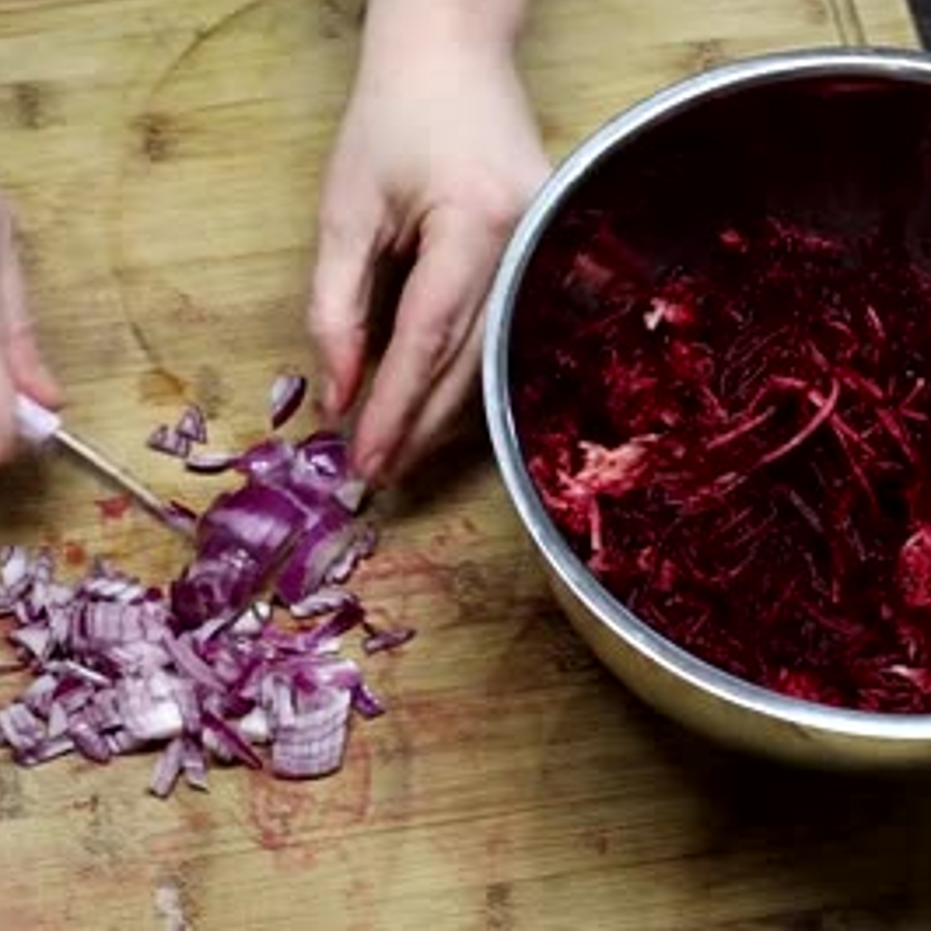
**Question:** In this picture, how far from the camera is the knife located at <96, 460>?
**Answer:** 1081 mm.

